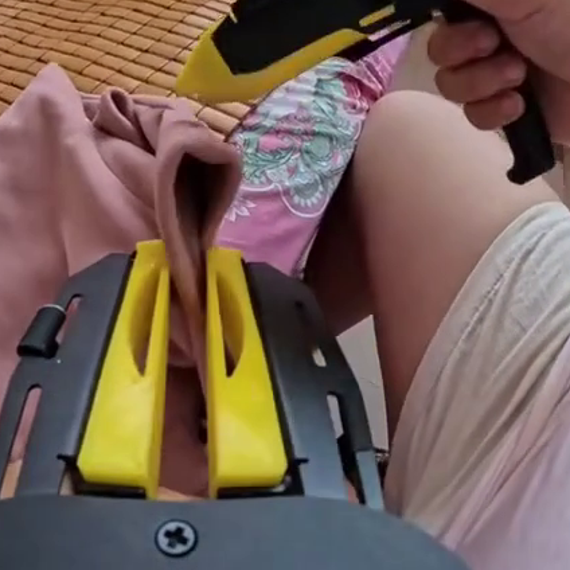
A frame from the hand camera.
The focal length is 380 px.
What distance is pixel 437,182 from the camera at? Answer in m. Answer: about 0.249 metres
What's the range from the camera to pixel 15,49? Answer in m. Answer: about 0.302 metres
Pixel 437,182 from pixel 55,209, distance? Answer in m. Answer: about 0.253 metres
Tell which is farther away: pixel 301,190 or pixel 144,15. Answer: pixel 144,15
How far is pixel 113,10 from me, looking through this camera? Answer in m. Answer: about 0.338 metres
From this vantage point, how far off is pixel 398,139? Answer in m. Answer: about 0.291 metres
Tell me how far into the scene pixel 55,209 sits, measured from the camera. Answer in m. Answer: about 0.197 metres
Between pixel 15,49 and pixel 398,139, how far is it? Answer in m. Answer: about 0.427 metres
